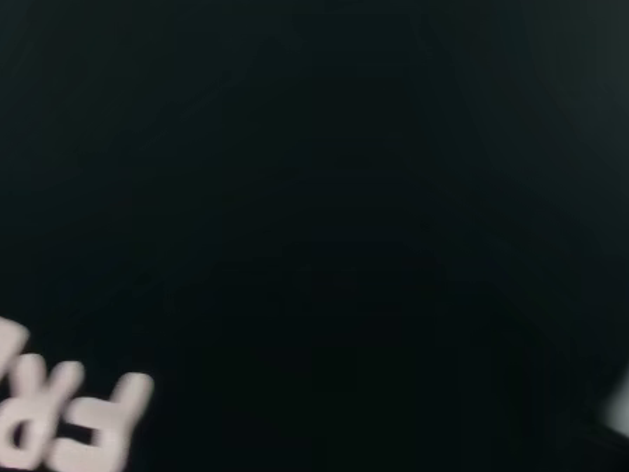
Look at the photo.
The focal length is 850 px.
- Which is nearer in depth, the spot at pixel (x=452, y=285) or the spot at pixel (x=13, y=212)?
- the spot at pixel (x=452, y=285)
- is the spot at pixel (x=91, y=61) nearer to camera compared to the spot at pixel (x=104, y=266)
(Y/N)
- N
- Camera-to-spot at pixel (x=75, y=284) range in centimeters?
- ~39.5 centimetres
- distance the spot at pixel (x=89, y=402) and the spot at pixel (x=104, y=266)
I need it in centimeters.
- ~6.5 centimetres
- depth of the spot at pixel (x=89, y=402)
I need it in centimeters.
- ~36.1 centimetres
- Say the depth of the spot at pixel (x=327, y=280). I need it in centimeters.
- ~34.8 centimetres
